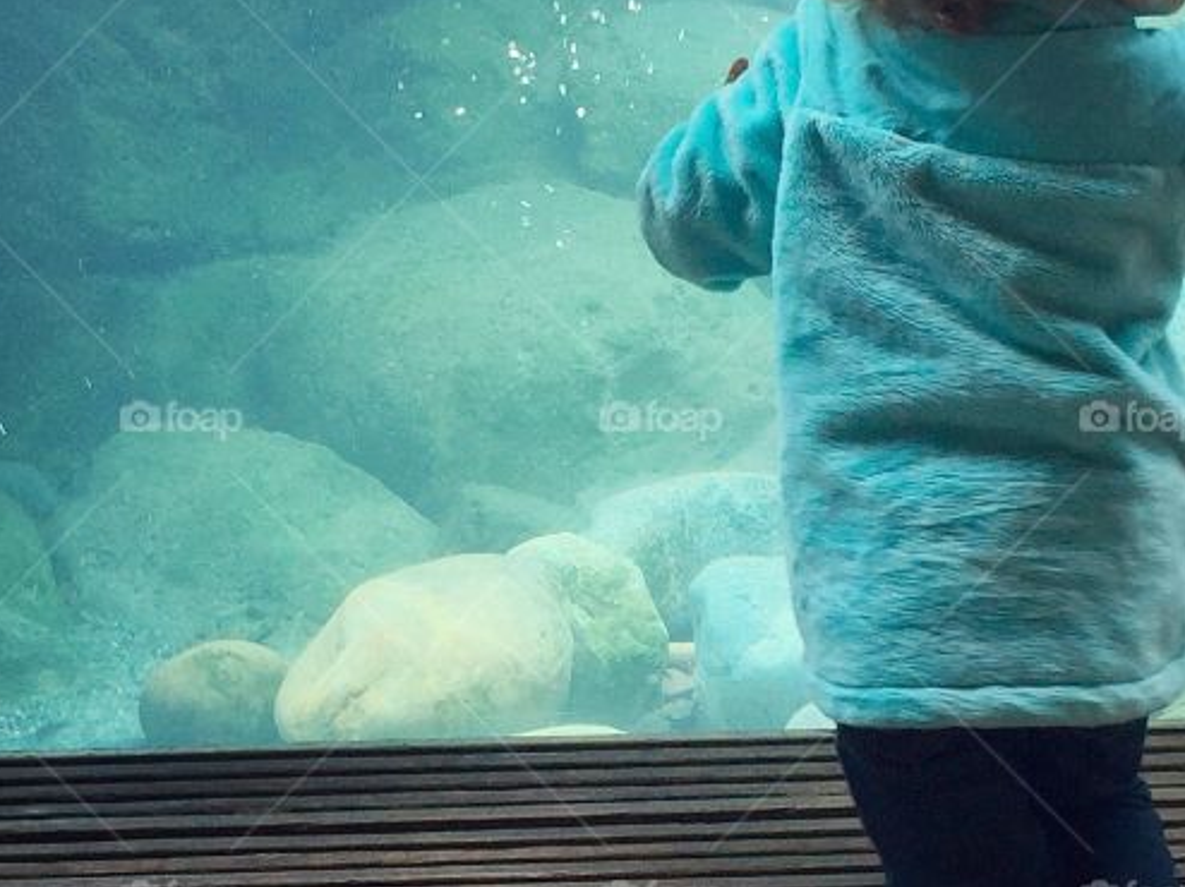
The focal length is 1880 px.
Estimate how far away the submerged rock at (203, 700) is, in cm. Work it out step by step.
Edges: (139, 692), (278, 691)
True size ~ 33.7 cm
Apparent size = sqrt((278 - 139)**2 + (692 - 691)**2) = 139 px
Distance = focal length * true size / apparent size = 1880 * 33.7 / 139 = 455.8 cm
